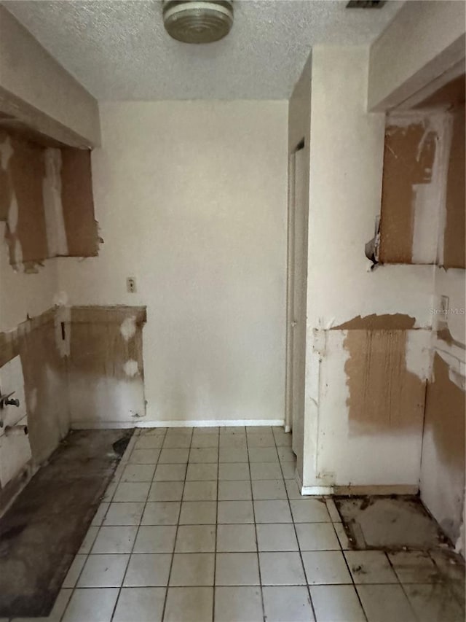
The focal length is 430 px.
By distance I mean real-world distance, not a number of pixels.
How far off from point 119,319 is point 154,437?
2.99 ft

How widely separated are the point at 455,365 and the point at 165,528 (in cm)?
169

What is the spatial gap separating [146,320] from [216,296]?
0.55m

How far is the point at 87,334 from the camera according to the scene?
3.25 m

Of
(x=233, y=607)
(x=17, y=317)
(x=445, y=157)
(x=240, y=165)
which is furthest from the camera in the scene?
(x=240, y=165)

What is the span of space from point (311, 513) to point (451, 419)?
90cm

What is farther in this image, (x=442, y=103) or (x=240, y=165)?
(x=240, y=165)

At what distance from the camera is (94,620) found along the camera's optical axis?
5.76 feet

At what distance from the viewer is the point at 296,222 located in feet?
9.32

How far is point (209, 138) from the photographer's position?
301cm

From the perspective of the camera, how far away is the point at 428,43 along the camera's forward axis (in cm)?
156

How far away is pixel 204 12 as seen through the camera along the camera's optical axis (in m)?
1.67

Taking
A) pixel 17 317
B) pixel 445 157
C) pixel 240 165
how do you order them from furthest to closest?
pixel 240 165 > pixel 17 317 > pixel 445 157

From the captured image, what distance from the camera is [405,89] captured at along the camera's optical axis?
6.09 ft

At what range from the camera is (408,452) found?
2502 mm

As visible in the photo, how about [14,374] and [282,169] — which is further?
[282,169]

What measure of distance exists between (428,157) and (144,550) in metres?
2.42

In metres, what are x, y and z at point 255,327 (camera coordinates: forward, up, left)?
(3.25, -0.12, -0.17)

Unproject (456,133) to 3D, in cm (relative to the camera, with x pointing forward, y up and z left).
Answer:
(209, 86, -107)

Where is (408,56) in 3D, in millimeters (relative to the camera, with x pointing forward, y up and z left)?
(1730, 1013, -701)

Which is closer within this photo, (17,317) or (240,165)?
(17,317)

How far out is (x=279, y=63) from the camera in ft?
7.64

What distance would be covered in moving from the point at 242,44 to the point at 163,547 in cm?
247
